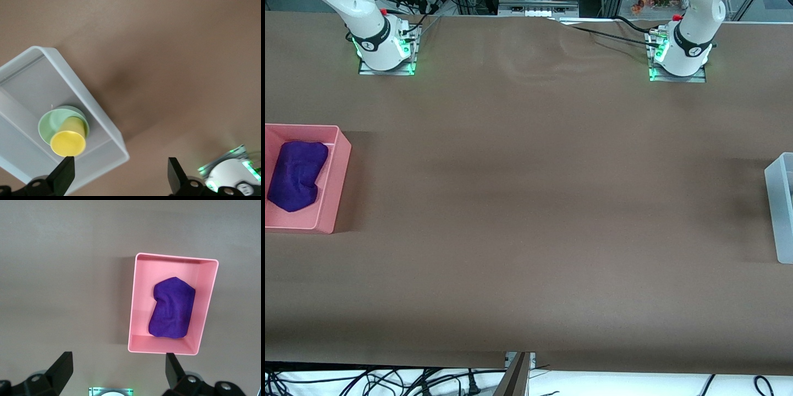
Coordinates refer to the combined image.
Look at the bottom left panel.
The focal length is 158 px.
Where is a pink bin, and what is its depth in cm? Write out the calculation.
Location: (138, 302)
Opposite edges: (131, 302), (208, 309)
Size in the image = √((208 - 131)² + (309 - 302)²) = 77 px
Actual size ≈ 25.8 cm
Depth = focal length × actual size / size in the image = 158 × 25.8 / 77 = 52.9 cm
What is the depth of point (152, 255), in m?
0.444
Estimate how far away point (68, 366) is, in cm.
14.1
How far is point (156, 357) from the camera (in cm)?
65.9
